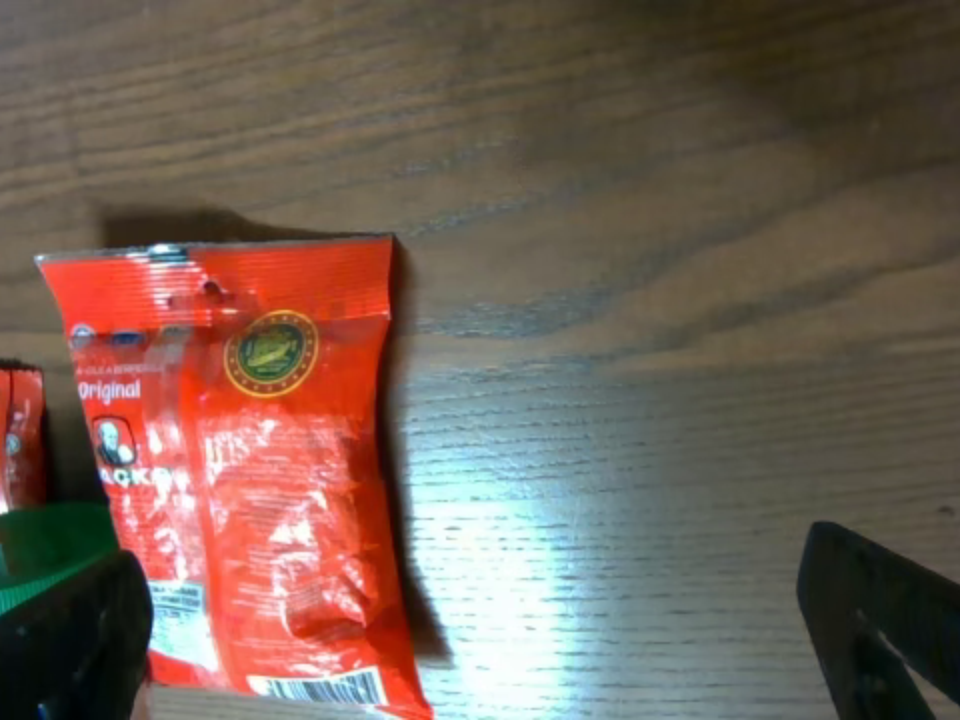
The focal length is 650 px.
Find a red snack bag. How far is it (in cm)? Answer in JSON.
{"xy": [3, 389], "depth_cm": 24.1}
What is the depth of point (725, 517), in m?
0.195
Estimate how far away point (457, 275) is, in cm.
19.8
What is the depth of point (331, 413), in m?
0.186
